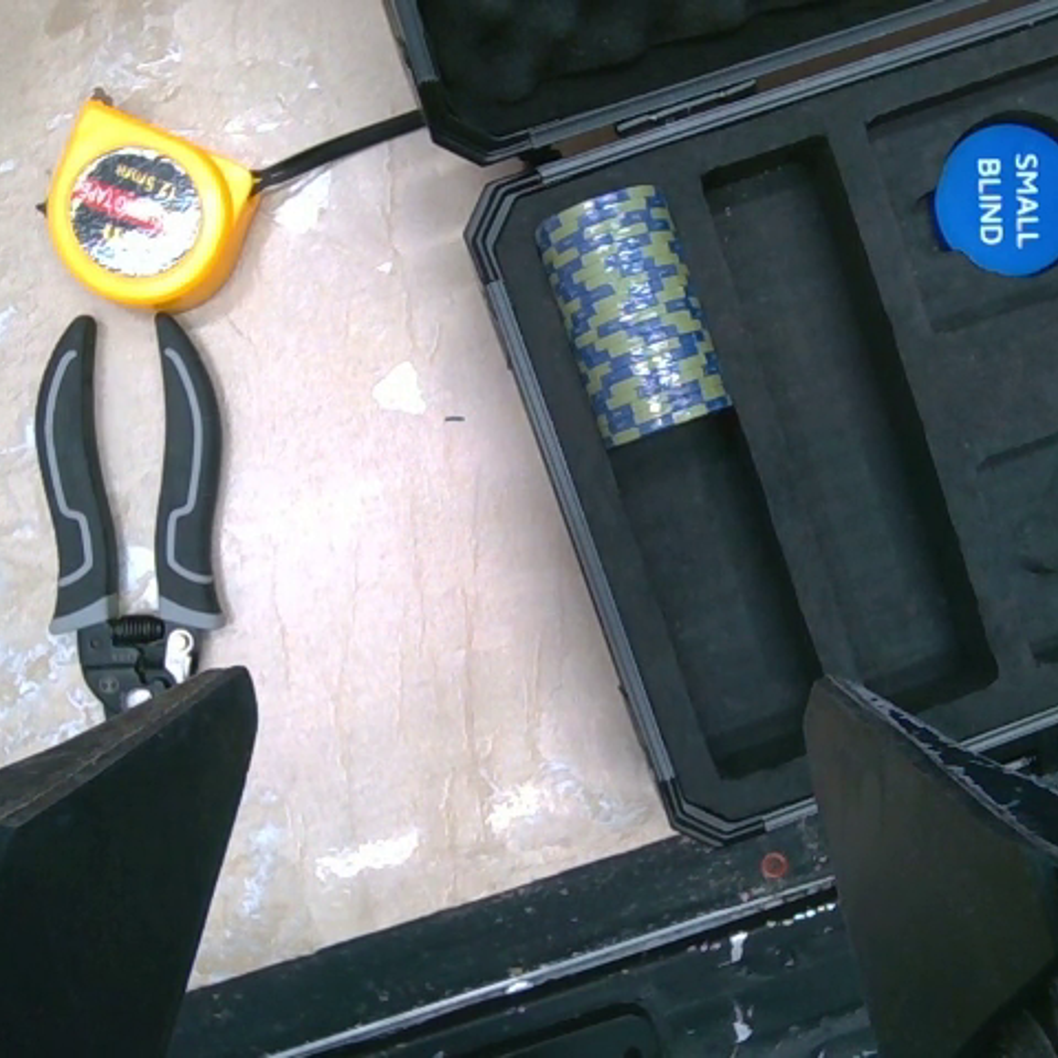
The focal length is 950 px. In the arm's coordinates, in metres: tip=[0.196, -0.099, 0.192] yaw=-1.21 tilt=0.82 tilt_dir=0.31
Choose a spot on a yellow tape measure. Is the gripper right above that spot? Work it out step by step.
Yellow tape measure: at (139, 199)
Spot straight below the gripper: (523, 589)
Error right in the picture ≈ -0.123 m
Error up in the picture ≈ 0.124 m
Picture right, in the arm's axes = (cos(yaw), sin(yaw)) = (cos(-1.21), sin(-1.21)) = (0.353, -0.936)
Picture up, in the arm's axes = (-sin(yaw), cos(yaw)) = (0.936, 0.353)
Move = error right * picture right + error up * picture up = -0.123 * (0.353, -0.936) + 0.124 * (0.936, 0.353) = (0.073, 0.159) m
Target = tip + move = (0.196, -0.099) + (0.073, 0.159) = (0.269, 0.060) m
Length of the move = sqrt(0.073^2 + 0.159^2) = 0.175 m
Lined up (within 0.02 m)? 0.175 >= 0.02, so no
